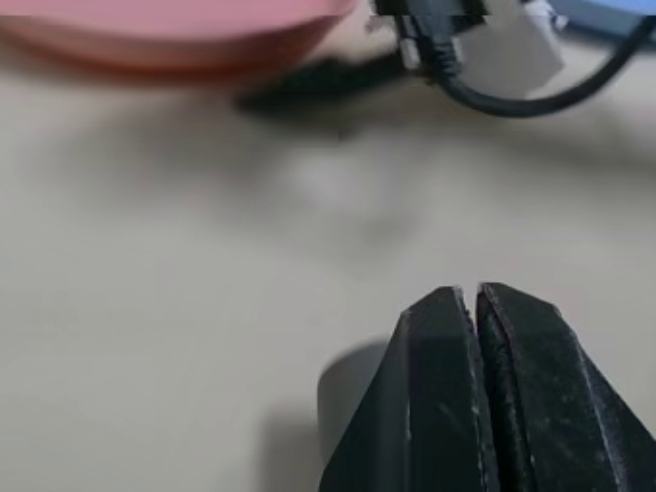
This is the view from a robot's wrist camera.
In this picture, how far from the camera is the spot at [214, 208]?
approx. 25.5 cm
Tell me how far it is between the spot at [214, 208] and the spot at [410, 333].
approx. 18.4 cm
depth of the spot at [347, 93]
approx. 31.8 cm
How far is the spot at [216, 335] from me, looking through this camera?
approx. 21.0 cm
